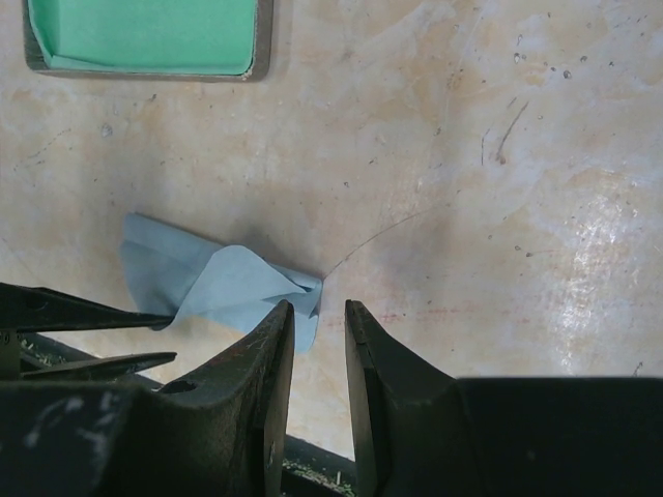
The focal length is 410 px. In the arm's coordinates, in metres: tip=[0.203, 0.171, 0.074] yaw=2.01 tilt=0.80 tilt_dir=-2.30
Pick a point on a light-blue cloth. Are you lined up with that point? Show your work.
Light-blue cloth: at (180, 274)
Where the gripper would land if lowered straight down: (370, 273)
Gap right in the image: about -0.116 m
Gap up in the image: about -0.010 m
Image right, in the arm's axes = (cos(yaw), sin(yaw)) = (cos(2.01), sin(2.01)) = (-0.425, 0.905)
Image up, in the arm's axes = (-sin(yaw), cos(yaw)) = (-0.905, -0.425)
Move = gap right * image right + gap up * image up = -0.116 * (-0.425, 0.905) + (-0.010) * (-0.905, -0.425) = (0.058, -0.101) m
New position = tip + move = (0.203, 0.171) + (0.058, -0.101) = (0.261, 0.070) m
Distance to move = sqrt(0.058^2 + (-0.101)^2) = 0.116 m
Lined up (within 0.02 m)? 0.116 >= 0.02, so no
